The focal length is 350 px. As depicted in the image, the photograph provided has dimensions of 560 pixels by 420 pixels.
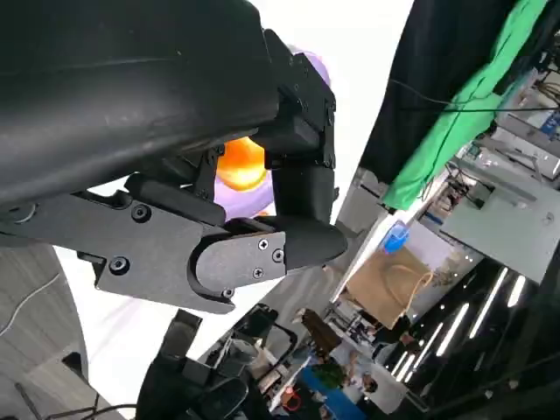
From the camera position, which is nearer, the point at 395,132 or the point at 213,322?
the point at 213,322

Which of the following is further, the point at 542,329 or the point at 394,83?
the point at 542,329

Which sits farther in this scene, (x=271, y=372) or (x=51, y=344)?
(x=271, y=372)

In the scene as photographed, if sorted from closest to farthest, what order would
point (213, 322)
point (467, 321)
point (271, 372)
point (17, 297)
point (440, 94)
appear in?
point (213, 322) < point (440, 94) < point (17, 297) < point (271, 372) < point (467, 321)

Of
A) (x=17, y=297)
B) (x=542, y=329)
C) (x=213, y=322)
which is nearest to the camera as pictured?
(x=213, y=322)

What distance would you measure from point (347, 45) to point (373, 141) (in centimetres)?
54.0

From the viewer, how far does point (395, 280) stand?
138.4cm

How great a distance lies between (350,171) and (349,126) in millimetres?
164

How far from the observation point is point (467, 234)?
124.7 centimetres

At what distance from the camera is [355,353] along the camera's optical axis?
4.702 meters

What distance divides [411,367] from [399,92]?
559.3cm

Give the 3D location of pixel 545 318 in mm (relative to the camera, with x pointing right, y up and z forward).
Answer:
(3197, -1314, 4173)

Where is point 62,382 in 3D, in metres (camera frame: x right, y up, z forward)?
(-1.048, -0.813, 1.606)

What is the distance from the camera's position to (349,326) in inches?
192.23

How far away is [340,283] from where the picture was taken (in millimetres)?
1386

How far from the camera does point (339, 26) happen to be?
1.226 ft

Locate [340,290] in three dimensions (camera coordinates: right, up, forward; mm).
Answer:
(226, -319, 1394)

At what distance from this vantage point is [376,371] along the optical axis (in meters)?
5.340

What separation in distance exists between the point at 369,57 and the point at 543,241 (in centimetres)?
111.9

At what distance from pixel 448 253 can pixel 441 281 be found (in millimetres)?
623

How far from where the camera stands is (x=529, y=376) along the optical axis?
3949 millimetres

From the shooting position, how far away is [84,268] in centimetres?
28.1

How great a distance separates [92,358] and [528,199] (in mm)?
1490
